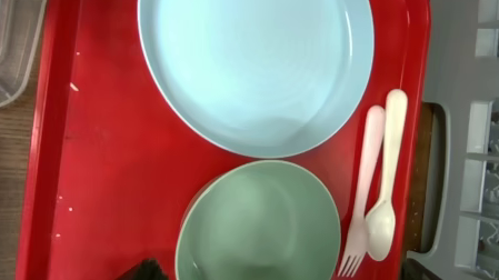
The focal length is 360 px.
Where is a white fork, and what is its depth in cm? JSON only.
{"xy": [357, 236], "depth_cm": 32.1}
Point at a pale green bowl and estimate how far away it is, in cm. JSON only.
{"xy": [261, 233], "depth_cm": 28.2}
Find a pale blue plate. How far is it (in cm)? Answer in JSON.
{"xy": [256, 22], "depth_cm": 27.1}
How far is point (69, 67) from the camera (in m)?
0.219
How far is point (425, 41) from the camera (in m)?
0.338
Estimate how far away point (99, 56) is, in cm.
22.7
